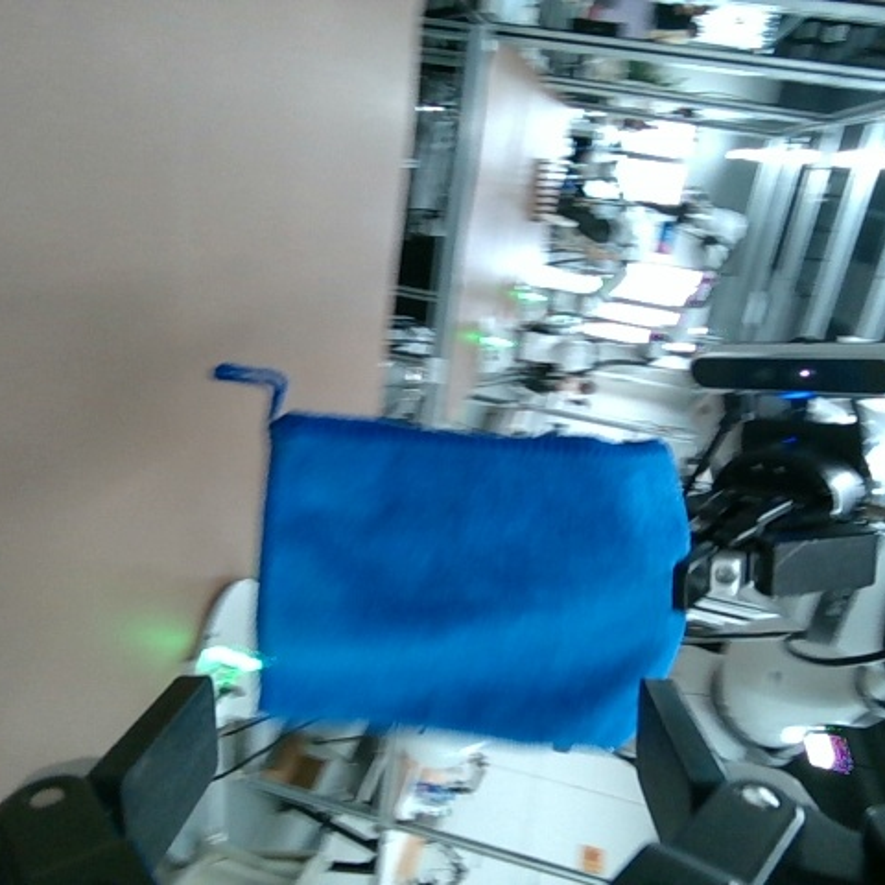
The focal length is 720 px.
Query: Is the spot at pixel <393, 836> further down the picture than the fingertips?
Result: yes
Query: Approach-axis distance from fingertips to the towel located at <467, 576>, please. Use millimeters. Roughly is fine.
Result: 152 mm
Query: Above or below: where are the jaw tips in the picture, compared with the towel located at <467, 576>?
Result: below
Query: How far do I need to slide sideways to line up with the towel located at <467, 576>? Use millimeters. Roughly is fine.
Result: right by 8 mm
